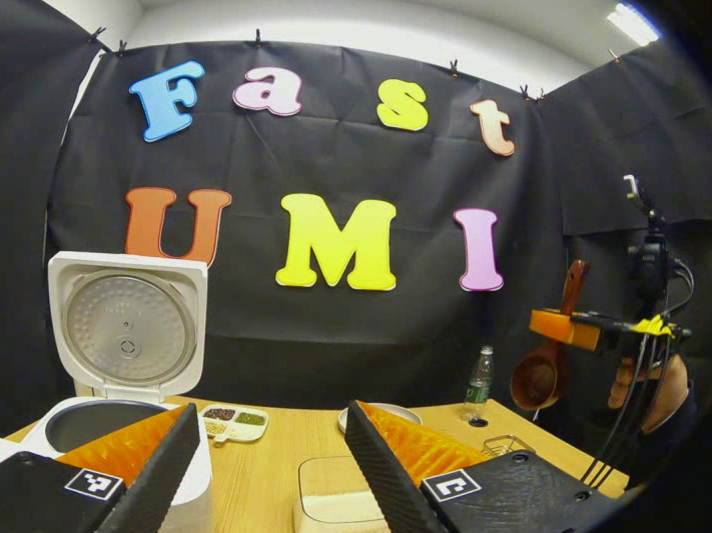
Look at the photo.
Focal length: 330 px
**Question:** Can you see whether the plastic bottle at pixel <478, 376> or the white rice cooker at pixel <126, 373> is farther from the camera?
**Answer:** plastic bottle

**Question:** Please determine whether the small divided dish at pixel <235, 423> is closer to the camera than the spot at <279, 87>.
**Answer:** Yes.

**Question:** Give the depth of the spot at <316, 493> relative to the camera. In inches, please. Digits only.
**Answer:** 14.1

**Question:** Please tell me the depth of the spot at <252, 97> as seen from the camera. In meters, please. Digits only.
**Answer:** 0.799

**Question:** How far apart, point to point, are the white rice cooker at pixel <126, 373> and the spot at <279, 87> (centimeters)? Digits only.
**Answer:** 94.7

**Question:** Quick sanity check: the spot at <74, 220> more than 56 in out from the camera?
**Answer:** No.

